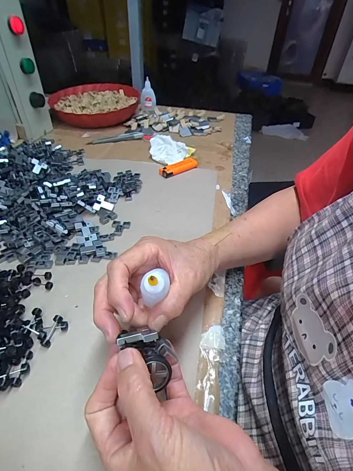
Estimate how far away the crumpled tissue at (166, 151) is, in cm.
57.4
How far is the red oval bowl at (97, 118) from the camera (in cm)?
75.1
